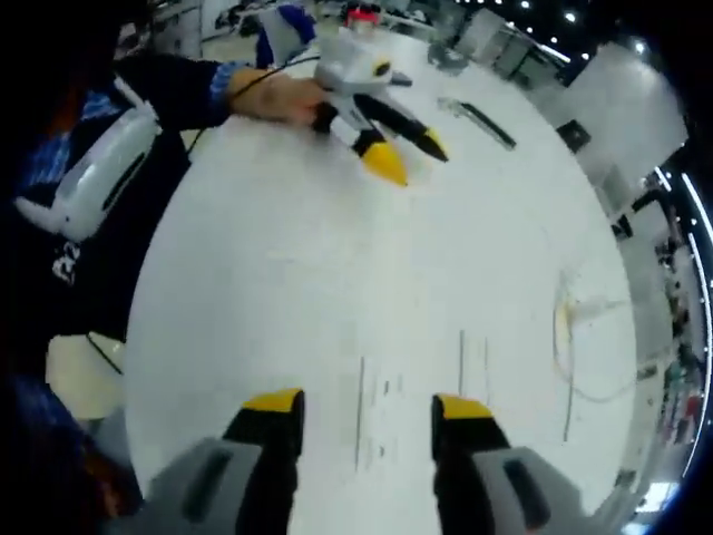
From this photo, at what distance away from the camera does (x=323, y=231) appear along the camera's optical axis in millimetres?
218

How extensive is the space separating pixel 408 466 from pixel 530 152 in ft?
2.343

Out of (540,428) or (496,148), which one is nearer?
(540,428)

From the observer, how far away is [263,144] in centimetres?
24.1

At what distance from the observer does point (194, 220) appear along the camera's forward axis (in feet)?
0.628

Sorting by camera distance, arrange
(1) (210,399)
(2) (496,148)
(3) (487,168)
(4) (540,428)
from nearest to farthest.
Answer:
(1) (210,399), (4) (540,428), (3) (487,168), (2) (496,148)

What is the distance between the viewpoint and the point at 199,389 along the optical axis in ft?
0.486

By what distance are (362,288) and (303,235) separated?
0.244ft

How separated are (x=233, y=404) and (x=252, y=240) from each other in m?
0.147

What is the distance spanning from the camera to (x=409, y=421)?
17.9 centimetres

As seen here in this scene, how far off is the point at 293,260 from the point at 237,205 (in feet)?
0.297

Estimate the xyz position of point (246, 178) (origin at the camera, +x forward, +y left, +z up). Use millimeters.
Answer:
(220, 132, 119)

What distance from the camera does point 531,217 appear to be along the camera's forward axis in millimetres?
317

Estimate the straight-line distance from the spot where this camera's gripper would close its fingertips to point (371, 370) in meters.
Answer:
0.063

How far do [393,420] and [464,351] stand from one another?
0.311ft

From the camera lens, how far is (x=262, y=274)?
0.192 meters

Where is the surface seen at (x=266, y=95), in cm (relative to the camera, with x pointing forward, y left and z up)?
(21.5, 13.0, 25.2)

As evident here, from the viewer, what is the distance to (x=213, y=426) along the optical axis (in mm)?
141

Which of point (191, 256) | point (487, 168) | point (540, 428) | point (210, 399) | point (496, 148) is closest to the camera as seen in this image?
point (210, 399)

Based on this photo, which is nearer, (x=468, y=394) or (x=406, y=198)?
(x=468, y=394)

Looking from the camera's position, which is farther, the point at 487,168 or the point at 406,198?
the point at 487,168

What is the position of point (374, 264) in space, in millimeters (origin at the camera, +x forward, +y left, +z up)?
(219, -10, 19)

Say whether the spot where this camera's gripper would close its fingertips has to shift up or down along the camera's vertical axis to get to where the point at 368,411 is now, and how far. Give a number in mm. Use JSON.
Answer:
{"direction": "down", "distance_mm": 50}

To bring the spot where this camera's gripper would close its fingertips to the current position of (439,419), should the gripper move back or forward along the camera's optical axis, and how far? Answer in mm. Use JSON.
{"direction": "back", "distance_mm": 43}

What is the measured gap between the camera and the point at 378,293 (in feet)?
0.690

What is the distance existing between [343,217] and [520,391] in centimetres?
28.2

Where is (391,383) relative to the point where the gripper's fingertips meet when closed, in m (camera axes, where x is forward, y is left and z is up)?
(0.060, -0.012, -0.029)
